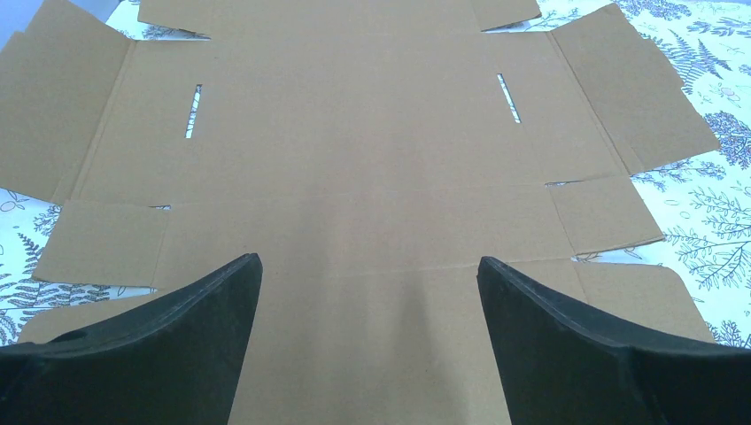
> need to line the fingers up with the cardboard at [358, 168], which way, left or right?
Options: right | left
left
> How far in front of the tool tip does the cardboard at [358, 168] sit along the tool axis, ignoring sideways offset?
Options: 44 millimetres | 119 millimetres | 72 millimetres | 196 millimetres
119 millimetres
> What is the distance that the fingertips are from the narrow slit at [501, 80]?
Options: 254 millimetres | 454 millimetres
254 millimetres
